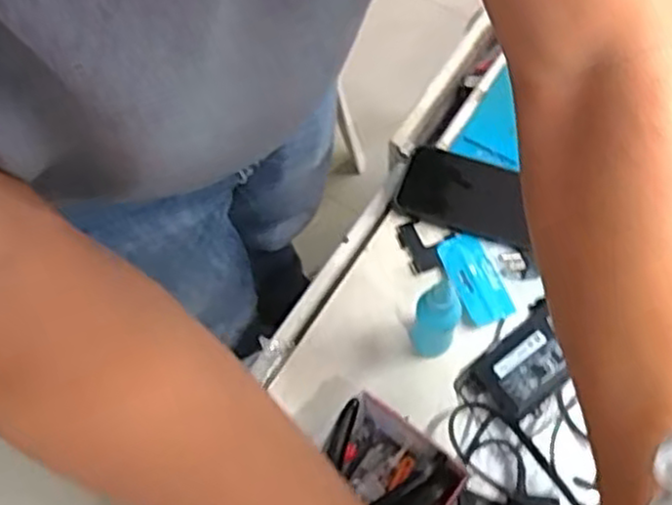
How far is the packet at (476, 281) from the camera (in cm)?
64.9
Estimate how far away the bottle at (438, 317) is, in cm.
58.2
